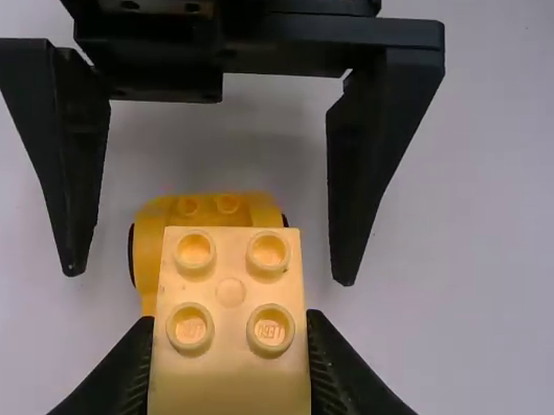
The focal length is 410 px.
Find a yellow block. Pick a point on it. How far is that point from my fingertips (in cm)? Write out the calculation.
Where the fingertips would meet: at (229, 336), depth ≈ 9.5 cm
Yellow block: at (229, 375), depth ≈ 8.3 cm
Forward = object depth - fingertip depth = 8.3 - 9.5 = -1.2 cm
Right of the fingertips ≈ 0.0 cm
Down from the fingertips ≈ 0.3 cm
Distance = √(forward² + right² + down²) = √((-1.2)² + 0.0² + 0.3²) = 1.2 cm
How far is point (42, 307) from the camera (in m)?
0.167
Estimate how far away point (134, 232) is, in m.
0.149
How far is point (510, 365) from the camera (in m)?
0.155
